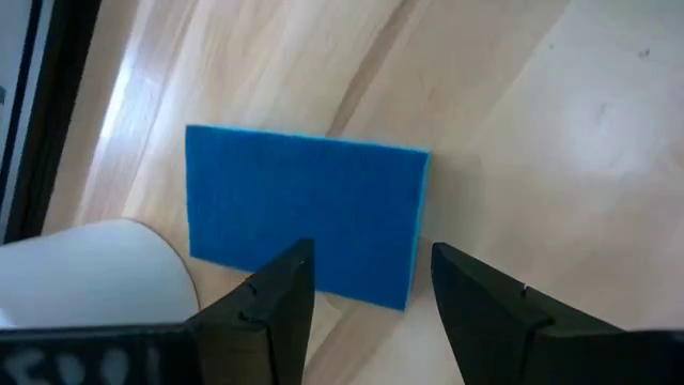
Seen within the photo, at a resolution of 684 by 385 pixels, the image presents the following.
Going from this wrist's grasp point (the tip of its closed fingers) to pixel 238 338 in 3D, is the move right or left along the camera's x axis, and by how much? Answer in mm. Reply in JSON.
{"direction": "left", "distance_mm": 25}

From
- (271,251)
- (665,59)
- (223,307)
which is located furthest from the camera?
(271,251)

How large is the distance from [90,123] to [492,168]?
0.21 m

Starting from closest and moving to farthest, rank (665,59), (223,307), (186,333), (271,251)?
1. (186,333)
2. (223,307)
3. (665,59)
4. (271,251)

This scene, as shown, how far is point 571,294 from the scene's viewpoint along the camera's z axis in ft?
0.42

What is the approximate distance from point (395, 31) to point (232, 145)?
8.2cm

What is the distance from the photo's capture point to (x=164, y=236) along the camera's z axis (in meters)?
0.19

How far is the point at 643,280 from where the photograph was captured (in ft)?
0.40

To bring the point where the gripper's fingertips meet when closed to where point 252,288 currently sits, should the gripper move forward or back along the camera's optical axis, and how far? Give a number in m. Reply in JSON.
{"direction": "back", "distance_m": 0.037}

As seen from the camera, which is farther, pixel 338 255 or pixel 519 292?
pixel 338 255

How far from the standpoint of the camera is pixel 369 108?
0.14 metres

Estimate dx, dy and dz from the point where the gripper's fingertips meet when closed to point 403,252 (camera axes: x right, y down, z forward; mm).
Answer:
(13, 4, 27)

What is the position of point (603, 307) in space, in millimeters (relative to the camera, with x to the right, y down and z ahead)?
(95, 41, 126)

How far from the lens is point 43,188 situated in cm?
20.8

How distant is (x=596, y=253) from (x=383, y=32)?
113 mm

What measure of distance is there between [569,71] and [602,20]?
0.055ft

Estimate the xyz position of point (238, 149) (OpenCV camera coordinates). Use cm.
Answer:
(-4.6, -2.0, 15.1)

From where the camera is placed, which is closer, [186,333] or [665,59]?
[186,333]

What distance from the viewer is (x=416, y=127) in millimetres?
135

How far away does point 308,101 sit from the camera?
0.15m

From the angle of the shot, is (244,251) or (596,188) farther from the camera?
(244,251)

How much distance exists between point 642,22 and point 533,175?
56 mm

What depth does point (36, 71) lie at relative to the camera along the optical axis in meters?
0.18

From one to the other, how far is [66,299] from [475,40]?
0.604 ft

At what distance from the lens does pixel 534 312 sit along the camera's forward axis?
0.06m

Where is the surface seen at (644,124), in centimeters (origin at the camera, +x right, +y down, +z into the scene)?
(9.8, -2.3, 11.2)

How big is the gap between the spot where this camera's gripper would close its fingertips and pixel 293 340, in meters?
0.04
